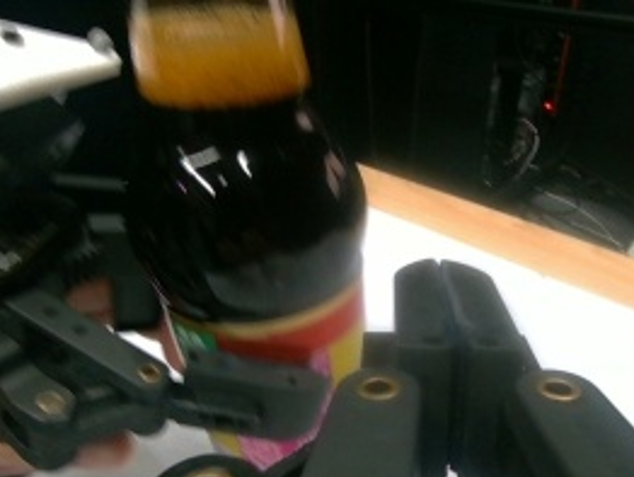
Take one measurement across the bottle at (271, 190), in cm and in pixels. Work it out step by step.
True span ≈ 5.9 cm
Opposite edges: (129, 187), (364, 192)
Span in the image = sqrt((364 - 129)^2 + (192 - 187)^2) = 235 px
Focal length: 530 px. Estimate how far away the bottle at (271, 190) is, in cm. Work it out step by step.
Distance = focal length * true span / span in the image = 530 * 5.9 / 235 = 13.3 cm
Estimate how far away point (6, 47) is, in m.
0.126
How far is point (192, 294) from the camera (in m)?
0.133
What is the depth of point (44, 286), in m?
0.145
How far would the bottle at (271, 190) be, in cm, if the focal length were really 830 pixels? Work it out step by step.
Distance = focal length * true span / span in the image = 830 * 5.9 / 235 = 20.8 cm
